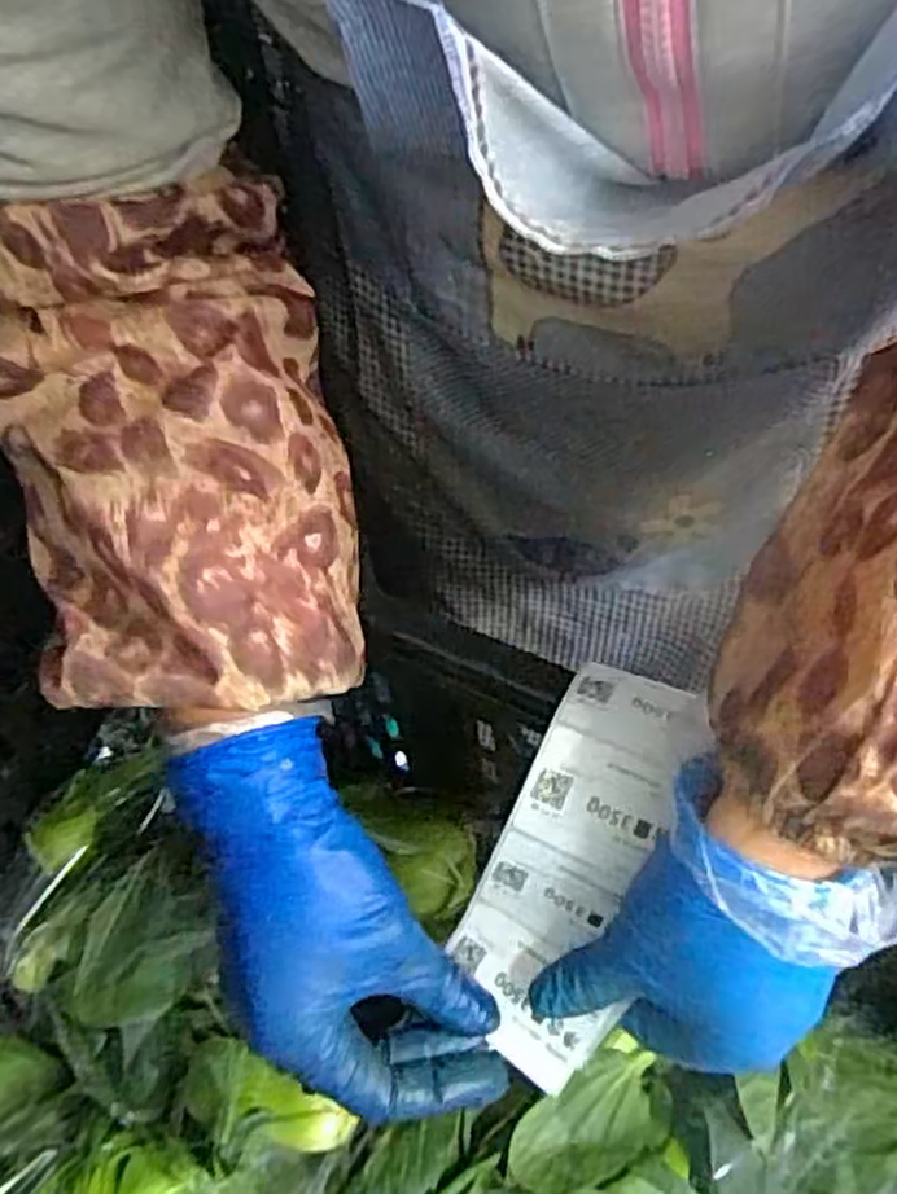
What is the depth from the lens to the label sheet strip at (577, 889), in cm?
33.7
